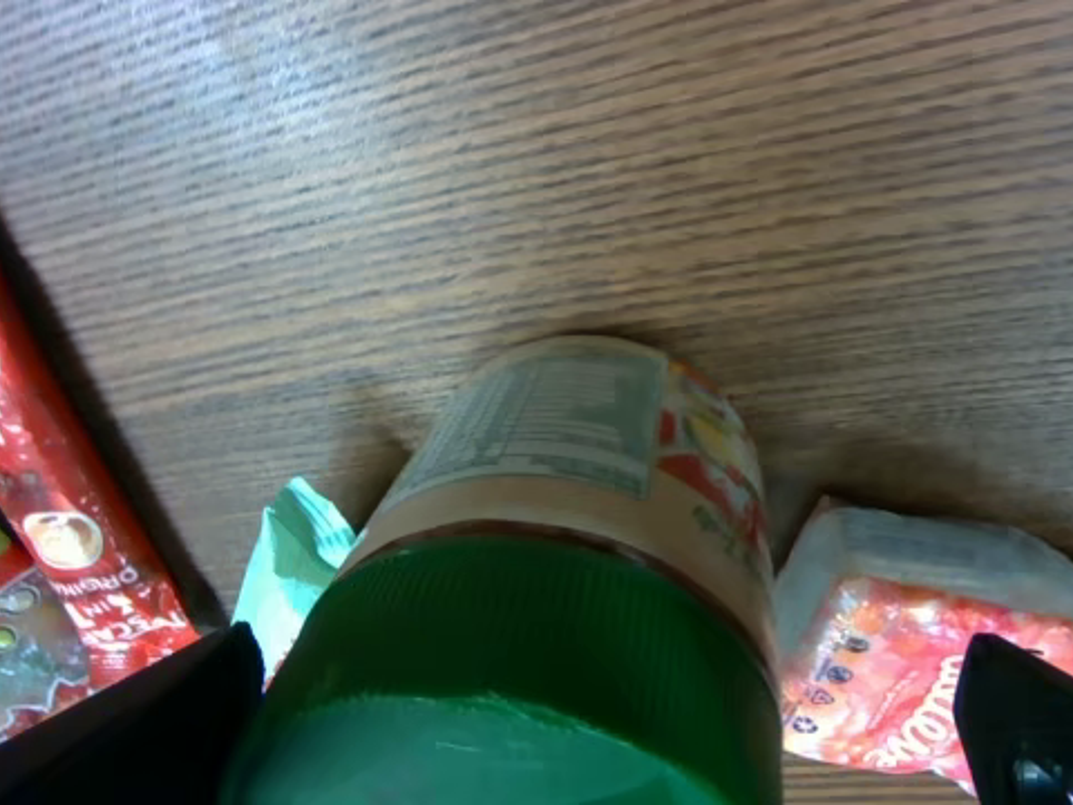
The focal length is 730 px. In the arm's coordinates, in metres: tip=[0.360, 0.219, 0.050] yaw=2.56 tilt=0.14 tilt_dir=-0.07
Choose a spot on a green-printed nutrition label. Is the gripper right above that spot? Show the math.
Green-printed nutrition label: pixel (553, 417)
Going straight down, the gripper lands at: (645, 426)
Offset right in the image ≈ -0.011 m
Offset up in the image ≈ 0.022 m
Image right, in the arm's axes = (cos(yaw), sin(yaw)) = (cos(2.56), sin(2.56)) = (-0.836, 0.549)
Image up, in the arm's axes = (-sin(yaw), cos(yaw)) = (-0.549, -0.836)
Move = offset right × image right + offset up × image up = -0.011 × (-0.836, 0.549) + 0.022 × (-0.549, -0.836) = (-0.003, -0.024) m
Goal = tip + move = (0.360, 0.219) + (-0.003, -0.024) = (0.357, 0.195) m
Distance to move = √((-0.003)² + (-0.024)²) = 0.024 m
Lined up (within 0.02 m)? 0.024 ≥ 0.02, so no
